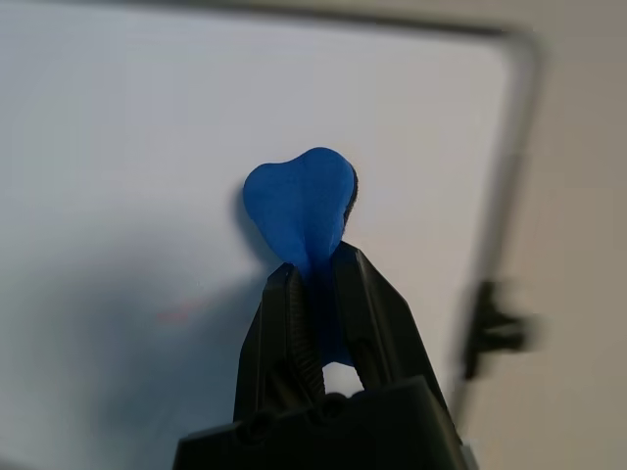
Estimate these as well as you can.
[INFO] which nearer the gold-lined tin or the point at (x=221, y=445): Not in the image
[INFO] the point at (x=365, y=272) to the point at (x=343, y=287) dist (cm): 0.8
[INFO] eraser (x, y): (x=299, y=201)
